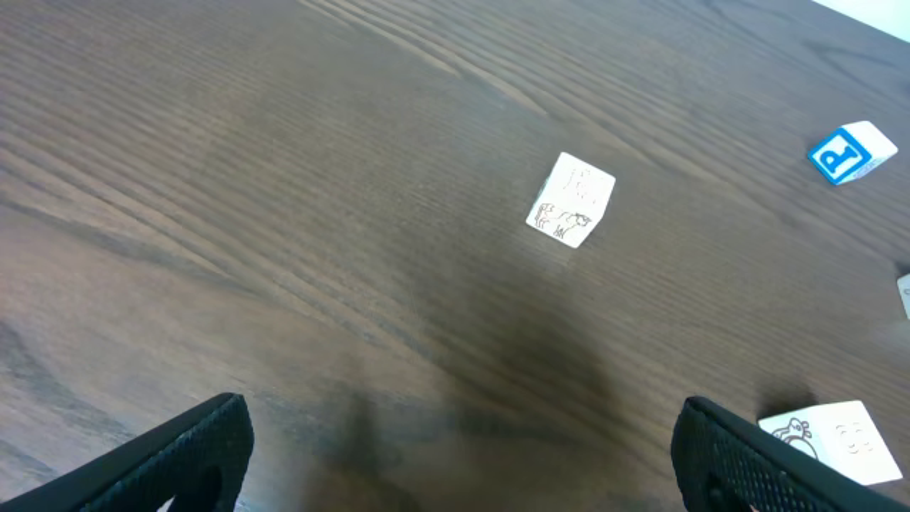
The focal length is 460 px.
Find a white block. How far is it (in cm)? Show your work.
Location: (570, 205)
Edge pixels: (554, 237), (590, 165)
Span in the image = √((590 - 554)² + (237 - 165)²) = 80 px
Actual span ≈ 4.0 cm
Distance from the camera = focal length × actual span / span in the image = 460 × 4.0 / 80 = 23.0 cm
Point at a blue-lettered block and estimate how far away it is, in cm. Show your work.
Location: (855, 150)
Edge pixels: (835, 131), (868, 171)
Span in the image = √((868 - 835)² + (171 - 131)²) = 52 px
Actual span ≈ 3.5 cm
Distance from the camera = focal length × actual span / span in the image = 460 × 3.5 / 52 = 31.0 cm
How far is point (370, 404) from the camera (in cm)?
18.0
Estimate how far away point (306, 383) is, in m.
0.178
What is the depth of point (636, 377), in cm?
21.1
